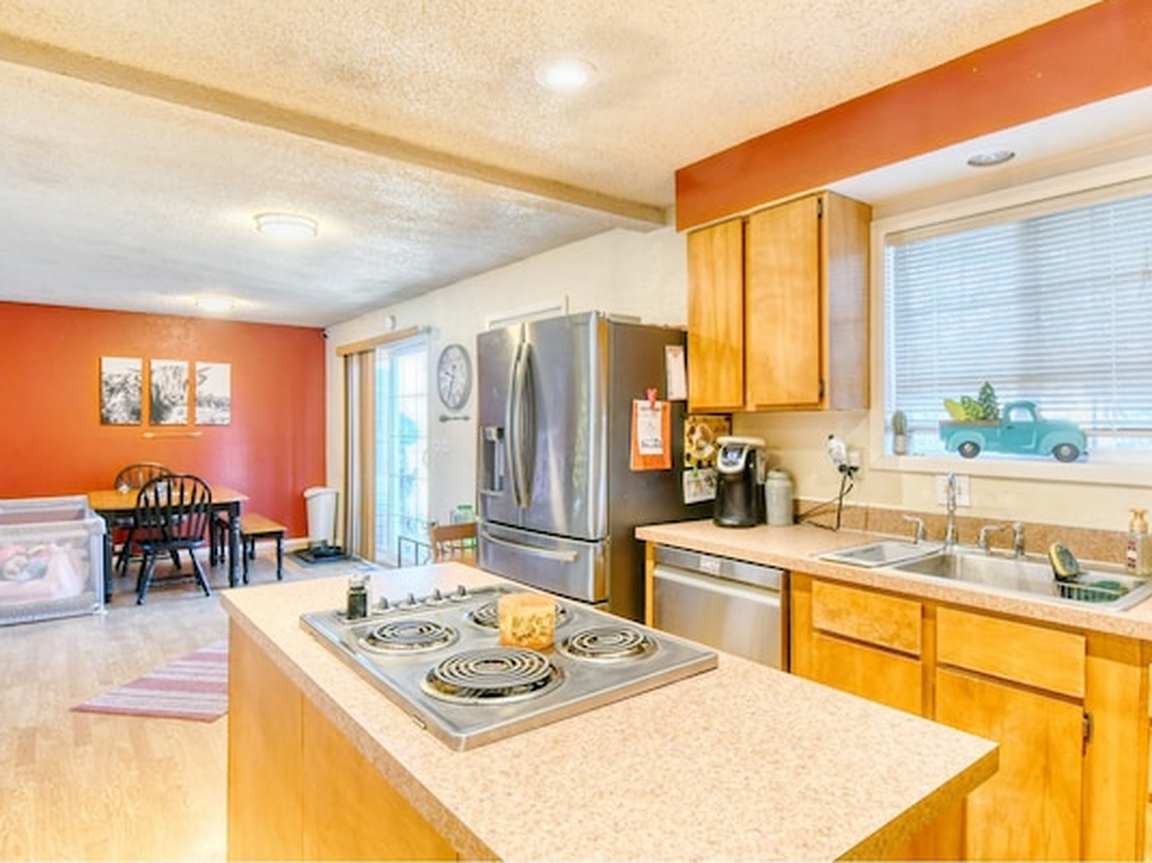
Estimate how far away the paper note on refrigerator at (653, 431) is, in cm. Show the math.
Edge pixels: (651, 398), (651, 471)
Actual size ≈ 29.5 cm
Size in the image = 471 − 398 = 73 px
Focal length ≈ 720 px
Depth = focal length × actual size / size in the image = 720 × 29.5 / 73 = 291.0 cm
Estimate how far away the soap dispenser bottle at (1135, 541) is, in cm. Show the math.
Edge pixels: (1137, 508), (1137, 575)
Actual size ≈ 18.3 cm
Size in the image = 575 − 508 = 67 px
Depth = focal length × actual size / size in the image = 720 × 18.3 / 67 = 196.7 cm
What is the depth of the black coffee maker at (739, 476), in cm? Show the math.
Edge pixels: (741, 436), (738, 527)
Actual size ≈ 35.7 cm
Size in the image = √((741 − 738)² + (527 − 436)²) = 91 px
Depth = focal length × actual size / size in the image = 720 × 35.7 / 91 = 282.5 cm
